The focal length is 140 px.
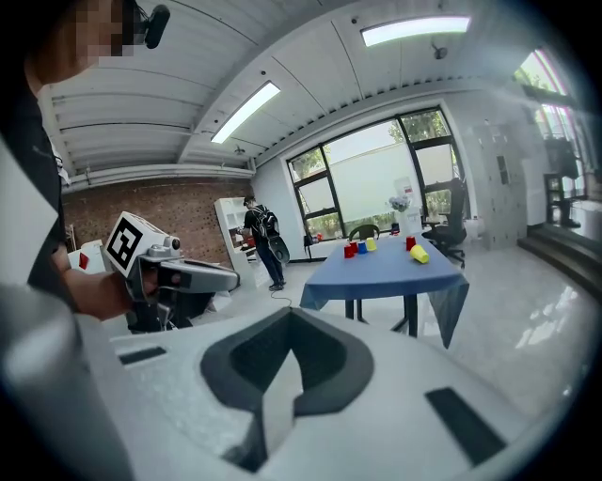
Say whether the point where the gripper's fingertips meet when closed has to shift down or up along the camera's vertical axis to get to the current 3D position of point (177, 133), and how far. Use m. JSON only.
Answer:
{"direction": "up", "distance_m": 1.553}

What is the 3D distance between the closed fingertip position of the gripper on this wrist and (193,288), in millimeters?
130

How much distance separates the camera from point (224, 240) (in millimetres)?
2893

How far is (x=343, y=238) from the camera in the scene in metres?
3.060

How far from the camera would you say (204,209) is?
102.52 inches

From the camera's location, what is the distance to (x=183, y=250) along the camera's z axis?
219.3cm

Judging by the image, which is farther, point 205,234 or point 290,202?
point 290,202

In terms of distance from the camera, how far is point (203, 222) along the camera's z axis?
2566 mm

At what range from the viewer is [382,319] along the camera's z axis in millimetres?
1092

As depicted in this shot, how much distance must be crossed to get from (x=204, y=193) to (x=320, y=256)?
2904 millimetres

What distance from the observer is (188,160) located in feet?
7.384

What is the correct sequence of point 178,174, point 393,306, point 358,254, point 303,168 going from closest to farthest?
point 358,254, point 393,306, point 178,174, point 303,168

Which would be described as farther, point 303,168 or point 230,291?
point 303,168

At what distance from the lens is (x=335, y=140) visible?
2.623 m

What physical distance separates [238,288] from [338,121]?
3957 millimetres

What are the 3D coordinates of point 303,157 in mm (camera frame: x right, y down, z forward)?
(251, -2021, 3154)

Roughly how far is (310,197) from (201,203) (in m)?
2.430

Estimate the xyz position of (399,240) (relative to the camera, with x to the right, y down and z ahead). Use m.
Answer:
(0.781, 0.004, 0.901)

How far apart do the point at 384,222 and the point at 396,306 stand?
197.7 centimetres

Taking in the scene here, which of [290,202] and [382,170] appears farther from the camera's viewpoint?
[290,202]

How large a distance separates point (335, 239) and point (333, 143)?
2.179 meters

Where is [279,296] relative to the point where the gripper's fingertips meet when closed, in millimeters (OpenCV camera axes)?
(-204, 847, 2076)

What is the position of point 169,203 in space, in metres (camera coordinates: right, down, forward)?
(-2.215, -0.668, 2.040)

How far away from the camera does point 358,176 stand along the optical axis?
2.628 meters

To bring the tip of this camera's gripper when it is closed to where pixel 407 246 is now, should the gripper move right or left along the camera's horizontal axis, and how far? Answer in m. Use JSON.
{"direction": "right", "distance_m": 0.685}

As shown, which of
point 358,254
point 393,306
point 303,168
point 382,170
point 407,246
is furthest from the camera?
point 303,168

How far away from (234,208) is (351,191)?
8.237ft
